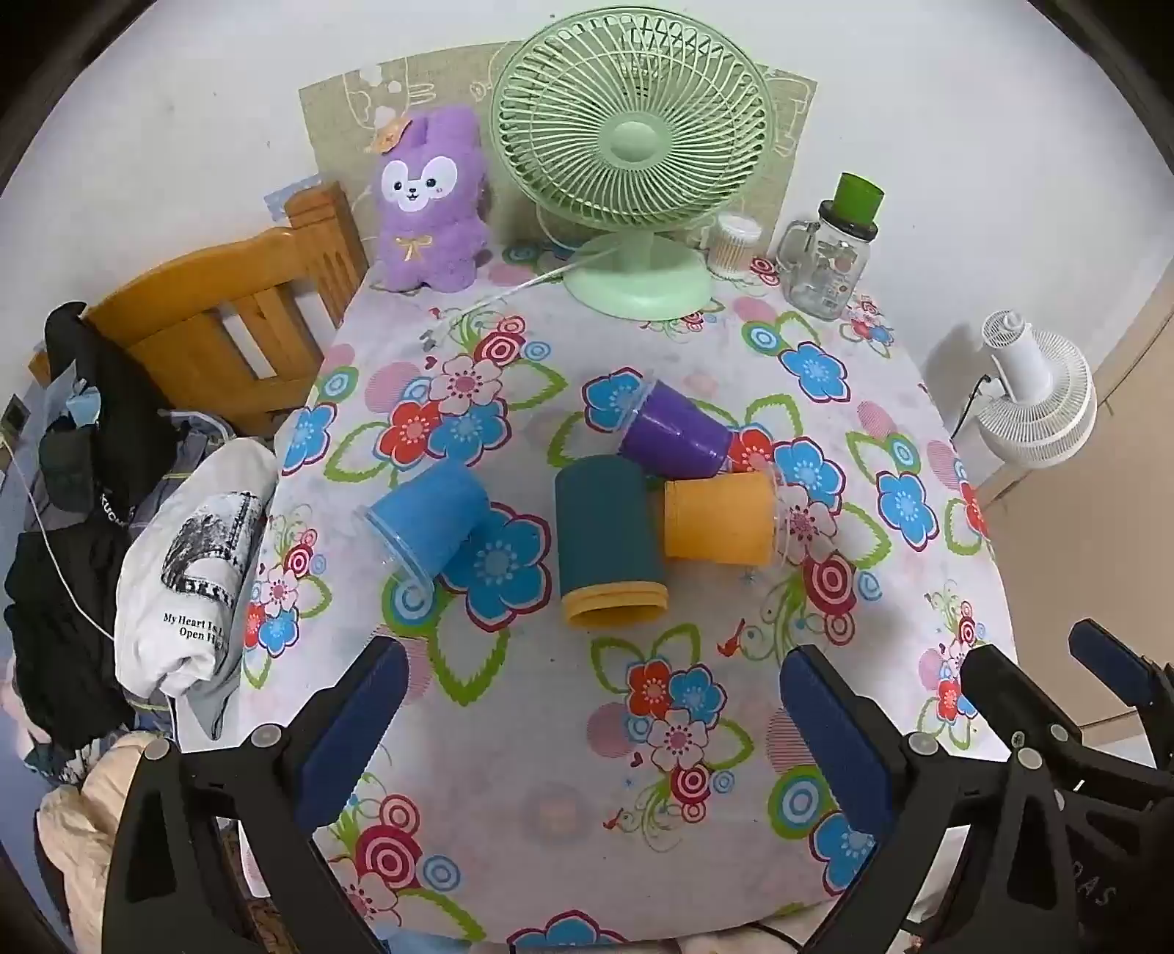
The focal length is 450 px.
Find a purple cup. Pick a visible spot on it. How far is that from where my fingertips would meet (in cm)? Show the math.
Where the fingertips would meet: at (590, 628), depth ≈ 13.1 cm
Purple cup: at (670, 435), depth ≈ 31.1 cm
Forward = object depth − fingertip depth = 31.1 − 13.1 = 18.0 cm
Right of the fingertips ≈ 5.6 cm
Down from the fingertips ≈ -8.8 cm
Distance = √(forward² + right² + down²) = √(18.0² + 5.6² + (-8.8)²) = 20.8 cm
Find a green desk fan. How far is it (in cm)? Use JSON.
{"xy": [642, 147], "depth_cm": 24.3}
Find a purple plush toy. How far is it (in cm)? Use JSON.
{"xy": [430, 180], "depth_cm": 35.9}
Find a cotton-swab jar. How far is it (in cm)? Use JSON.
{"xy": [735, 236], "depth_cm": 44.3}
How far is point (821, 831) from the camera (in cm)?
23.2
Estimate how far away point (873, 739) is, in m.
0.067
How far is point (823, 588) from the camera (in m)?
0.319
